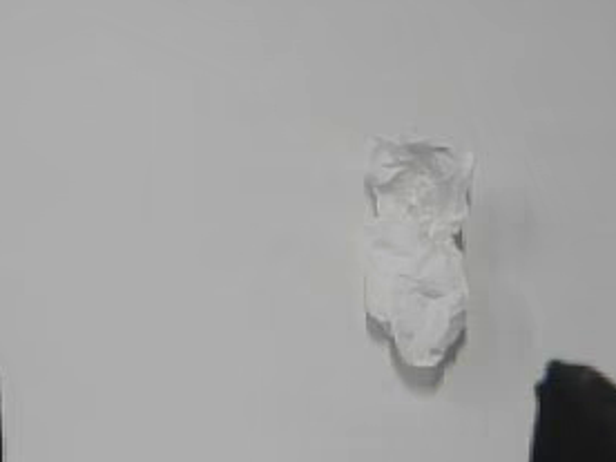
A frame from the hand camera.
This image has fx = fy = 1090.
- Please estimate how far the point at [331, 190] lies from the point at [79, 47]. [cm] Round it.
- It comes to 15 centimetres.
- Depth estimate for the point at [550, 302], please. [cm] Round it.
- Roughly 44 centimetres.
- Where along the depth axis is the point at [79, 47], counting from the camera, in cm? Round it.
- Close to 52 centimetres.
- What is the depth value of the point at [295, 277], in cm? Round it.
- It's about 44 centimetres away.
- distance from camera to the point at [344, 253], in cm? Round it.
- Roughly 45 centimetres from the viewpoint.
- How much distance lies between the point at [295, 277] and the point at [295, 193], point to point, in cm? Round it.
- Approximately 5 centimetres.
